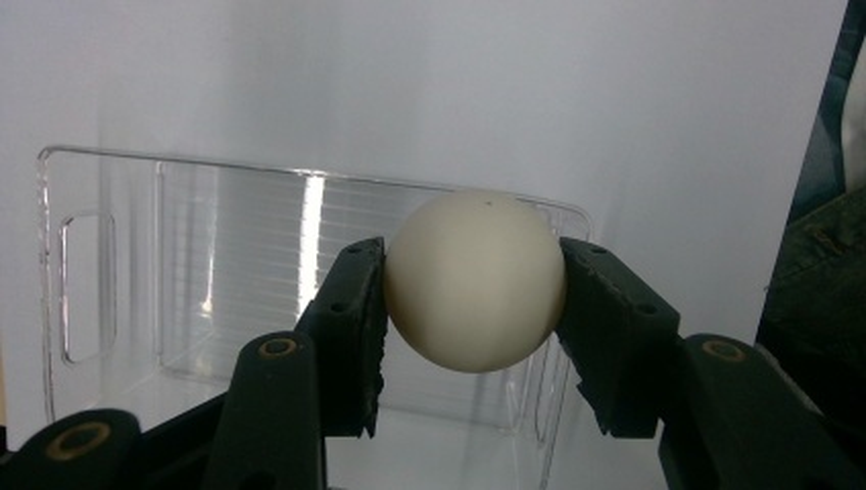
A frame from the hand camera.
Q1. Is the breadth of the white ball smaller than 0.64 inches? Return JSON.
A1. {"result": false}

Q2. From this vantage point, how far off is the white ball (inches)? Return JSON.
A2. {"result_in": 3.0}

